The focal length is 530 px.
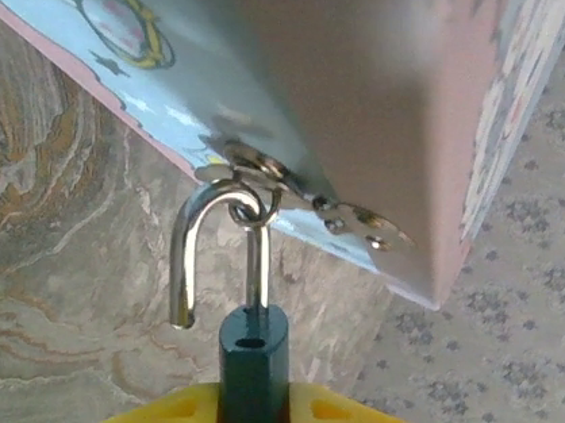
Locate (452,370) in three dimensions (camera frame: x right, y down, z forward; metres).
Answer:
(0.199, 0.188, 0.636)

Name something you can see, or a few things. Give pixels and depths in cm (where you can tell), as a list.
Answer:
- padlock [253, 377]: 7.7 cm
- light-blue cartoon tin [143, 12]

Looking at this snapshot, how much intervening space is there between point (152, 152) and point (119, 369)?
7.0 centimetres

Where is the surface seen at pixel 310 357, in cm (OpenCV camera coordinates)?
(1.9, 10.1, 36.9)

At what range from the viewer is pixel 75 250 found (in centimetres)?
12.1

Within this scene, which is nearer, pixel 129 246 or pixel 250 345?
pixel 250 345

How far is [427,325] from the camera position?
2.140 ft

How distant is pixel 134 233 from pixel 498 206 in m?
0.589

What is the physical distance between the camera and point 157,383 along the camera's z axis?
0.598 feet

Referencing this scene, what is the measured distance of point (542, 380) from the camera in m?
0.606

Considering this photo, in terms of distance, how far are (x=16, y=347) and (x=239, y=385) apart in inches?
2.59

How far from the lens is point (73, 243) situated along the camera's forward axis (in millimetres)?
119

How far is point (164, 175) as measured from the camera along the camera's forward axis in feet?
0.461

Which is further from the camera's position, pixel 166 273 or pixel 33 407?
pixel 166 273

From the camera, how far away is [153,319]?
0.536 ft

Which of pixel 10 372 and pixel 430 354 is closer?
pixel 10 372

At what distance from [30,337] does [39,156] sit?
0.044m

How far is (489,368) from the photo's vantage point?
2.047 ft
